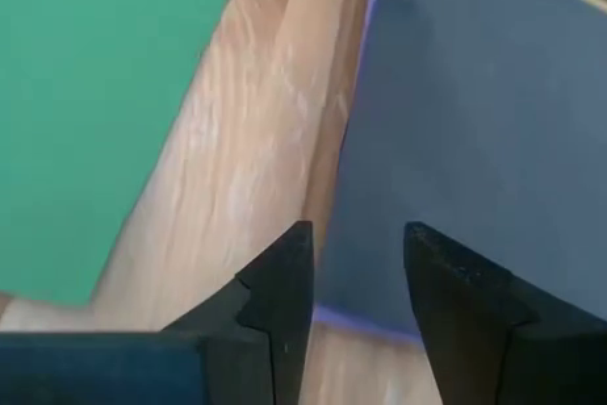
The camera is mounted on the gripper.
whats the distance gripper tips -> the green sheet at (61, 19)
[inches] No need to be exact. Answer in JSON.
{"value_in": 5}

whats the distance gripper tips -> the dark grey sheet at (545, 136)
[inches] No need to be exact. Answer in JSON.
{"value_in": 5}

